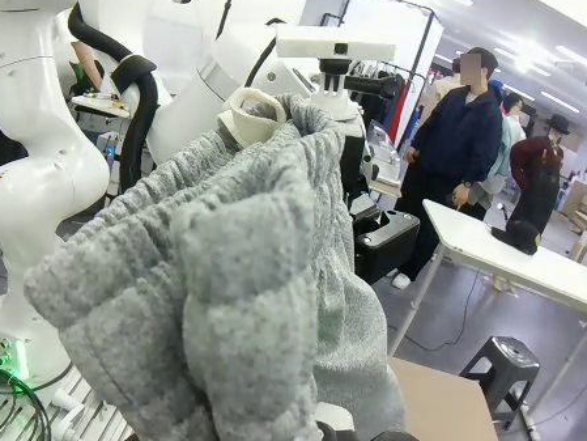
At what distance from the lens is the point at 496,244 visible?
2002mm

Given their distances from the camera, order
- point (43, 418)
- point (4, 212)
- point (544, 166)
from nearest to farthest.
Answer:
point (4, 212), point (43, 418), point (544, 166)

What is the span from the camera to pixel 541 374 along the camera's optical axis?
2.829 meters

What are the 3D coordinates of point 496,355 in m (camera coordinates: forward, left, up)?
(2.114, -0.997, -0.646)

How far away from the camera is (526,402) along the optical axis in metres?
2.447

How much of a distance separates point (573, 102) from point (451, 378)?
609.5 cm

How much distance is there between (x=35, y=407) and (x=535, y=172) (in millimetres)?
3808

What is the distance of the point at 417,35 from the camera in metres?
4.260

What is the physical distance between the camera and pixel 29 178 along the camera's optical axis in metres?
0.570

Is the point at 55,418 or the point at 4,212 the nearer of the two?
the point at 4,212

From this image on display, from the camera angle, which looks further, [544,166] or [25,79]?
[544,166]

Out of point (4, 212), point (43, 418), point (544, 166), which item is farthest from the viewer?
point (544, 166)

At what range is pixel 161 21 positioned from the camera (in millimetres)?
2465

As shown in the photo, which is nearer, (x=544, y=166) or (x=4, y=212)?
(x=4, y=212)

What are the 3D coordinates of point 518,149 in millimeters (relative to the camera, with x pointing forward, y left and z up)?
(3616, -1865, 599)

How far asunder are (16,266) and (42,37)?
34.2 cm

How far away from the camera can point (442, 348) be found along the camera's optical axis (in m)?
2.804

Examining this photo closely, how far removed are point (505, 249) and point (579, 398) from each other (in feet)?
5.270

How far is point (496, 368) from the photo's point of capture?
209.0 centimetres

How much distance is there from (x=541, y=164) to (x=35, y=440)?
3835 millimetres

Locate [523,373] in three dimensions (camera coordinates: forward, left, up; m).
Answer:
(2.023, -1.118, -0.722)

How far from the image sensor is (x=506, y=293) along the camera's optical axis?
13.296 feet

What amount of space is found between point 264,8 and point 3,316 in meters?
3.568
